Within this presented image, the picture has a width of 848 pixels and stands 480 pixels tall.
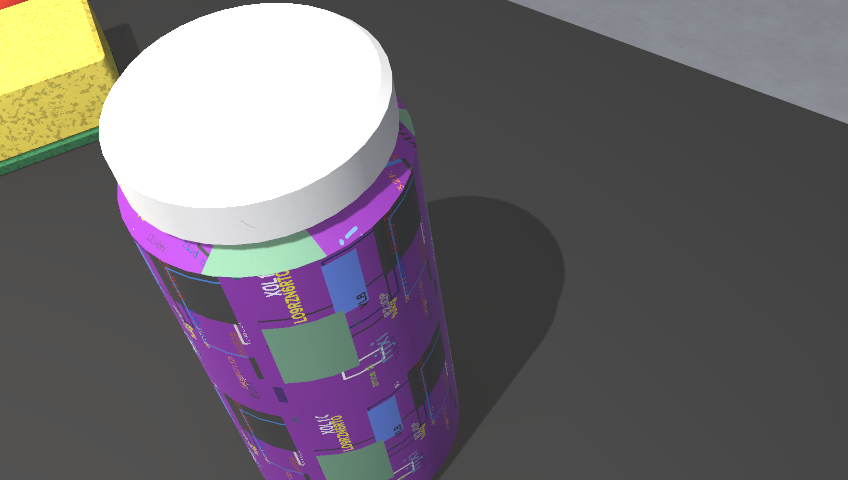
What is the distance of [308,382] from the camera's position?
0.22 m

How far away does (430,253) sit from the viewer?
230 mm

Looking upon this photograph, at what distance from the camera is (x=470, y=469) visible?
0.949 feet

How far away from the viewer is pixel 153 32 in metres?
0.45

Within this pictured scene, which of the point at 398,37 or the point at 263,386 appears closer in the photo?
the point at 263,386

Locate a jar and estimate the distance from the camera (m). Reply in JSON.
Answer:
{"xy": [291, 237], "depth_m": 0.188}

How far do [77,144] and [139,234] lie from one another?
0.23m

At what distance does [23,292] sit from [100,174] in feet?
0.20

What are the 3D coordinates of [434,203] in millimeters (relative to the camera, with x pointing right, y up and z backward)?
(4, 14, -360)

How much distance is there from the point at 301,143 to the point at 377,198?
0.02 meters

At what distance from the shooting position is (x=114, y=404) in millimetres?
319

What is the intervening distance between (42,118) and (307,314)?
0.775ft

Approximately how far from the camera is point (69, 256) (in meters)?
0.36

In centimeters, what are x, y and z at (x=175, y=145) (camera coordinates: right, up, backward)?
(-4.9, 1.9, -18.6)

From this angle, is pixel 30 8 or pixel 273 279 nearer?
pixel 273 279

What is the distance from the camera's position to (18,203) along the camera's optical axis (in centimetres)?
38.6

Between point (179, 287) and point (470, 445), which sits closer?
point (179, 287)

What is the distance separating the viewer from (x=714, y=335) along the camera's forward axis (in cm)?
31.0
